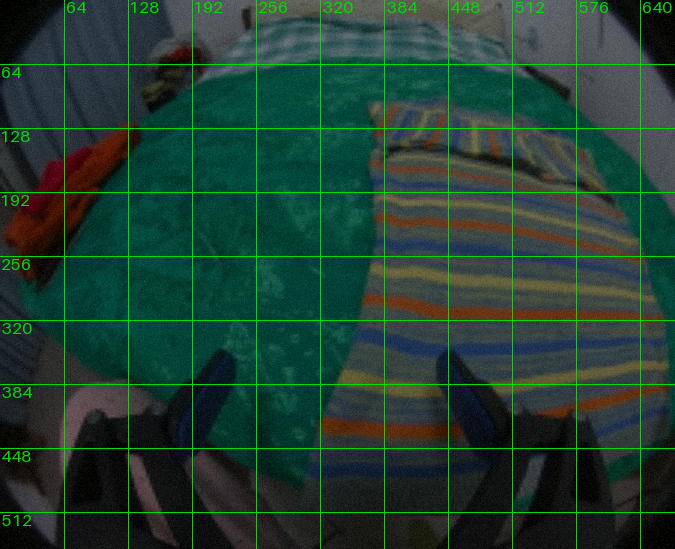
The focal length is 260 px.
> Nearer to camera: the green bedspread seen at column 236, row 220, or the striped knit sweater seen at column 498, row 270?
The nearer one is the striped knit sweater.
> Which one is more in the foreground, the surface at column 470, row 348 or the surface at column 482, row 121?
The surface at column 470, row 348.
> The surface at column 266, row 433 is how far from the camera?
13.3 cm, roughly.
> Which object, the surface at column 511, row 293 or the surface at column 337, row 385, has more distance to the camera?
It would be the surface at column 511, row 293.
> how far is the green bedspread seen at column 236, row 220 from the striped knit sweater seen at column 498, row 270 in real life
I'd say 24.2 cm.
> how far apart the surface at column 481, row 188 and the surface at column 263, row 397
27.3 cm
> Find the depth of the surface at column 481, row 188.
23.0 cm.
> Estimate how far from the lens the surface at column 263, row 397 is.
Around 14.4 cm.
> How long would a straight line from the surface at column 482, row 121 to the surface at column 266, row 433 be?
I'd say 49.9 cm.
